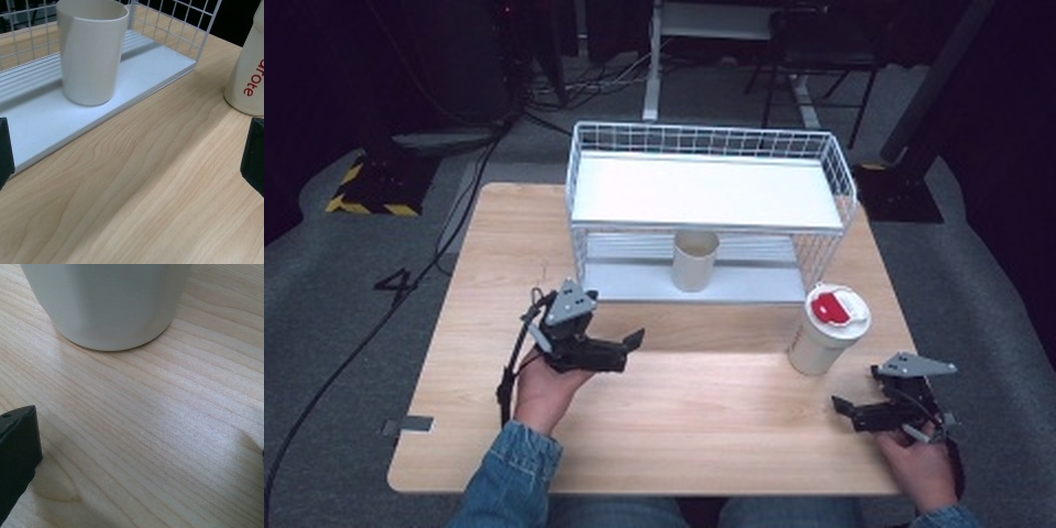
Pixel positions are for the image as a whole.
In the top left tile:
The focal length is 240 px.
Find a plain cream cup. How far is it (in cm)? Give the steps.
Location: (90, 52)
Endpoints: (61, 53), (121, 53)
Size in the image = 121 - 61 = 60 px
Actual size ≈ 6.3 cm
Depth = focal length · actual size / size in the image = 240 · 6.3 / 60 = 25.2 cm
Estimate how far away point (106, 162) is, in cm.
25.0
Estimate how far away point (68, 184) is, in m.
0.23
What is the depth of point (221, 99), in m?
0.35
